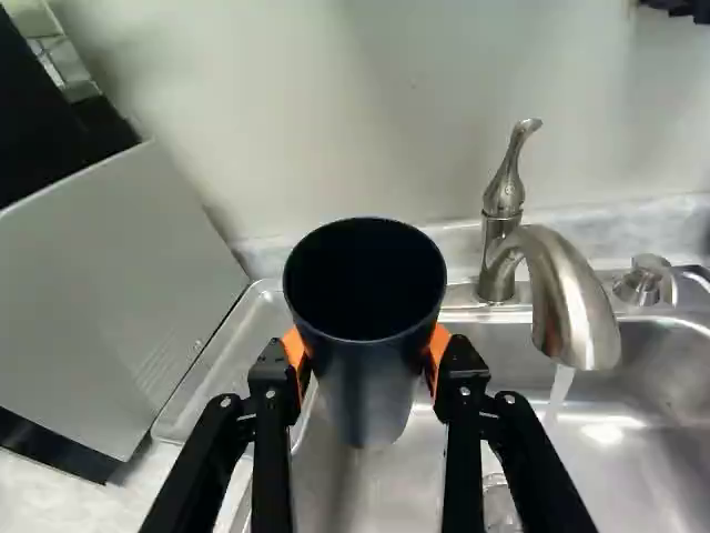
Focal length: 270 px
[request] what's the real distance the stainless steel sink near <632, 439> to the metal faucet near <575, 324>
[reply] ~43.6 centimeters
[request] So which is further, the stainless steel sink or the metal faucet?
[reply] The farther one is the stainless steel sink.
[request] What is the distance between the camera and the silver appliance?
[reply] Close to 33.1 centimeters.
